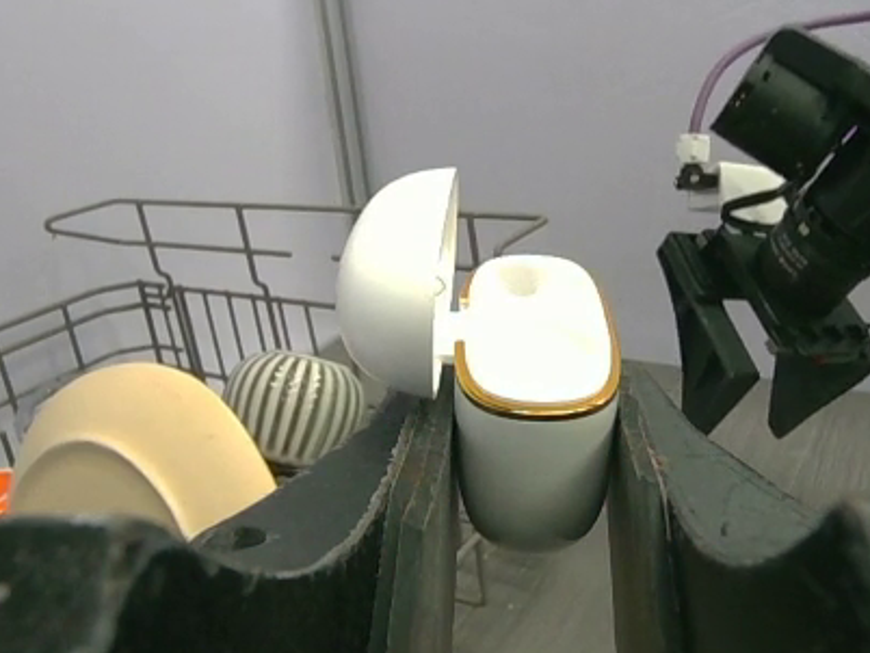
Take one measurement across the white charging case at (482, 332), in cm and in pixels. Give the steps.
Real size ≈ 5.7 cm
Opposite edges: (381, 192), (602, 497)
Apparent size = sqrt((602 - 381)^2 + (497 - 192)^2) = 377 px
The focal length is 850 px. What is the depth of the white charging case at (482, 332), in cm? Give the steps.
Distance = focal length * real size / apparent size = 850 * 5.7 / 377 = 12.9 cm
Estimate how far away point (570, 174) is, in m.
0.90
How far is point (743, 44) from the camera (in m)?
0.75
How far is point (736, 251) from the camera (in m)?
0.49
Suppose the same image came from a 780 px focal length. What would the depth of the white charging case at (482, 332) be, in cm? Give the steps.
Distance = focal length * real size / apparent size = 780 * 5.7 / 377 = 11.8 cm
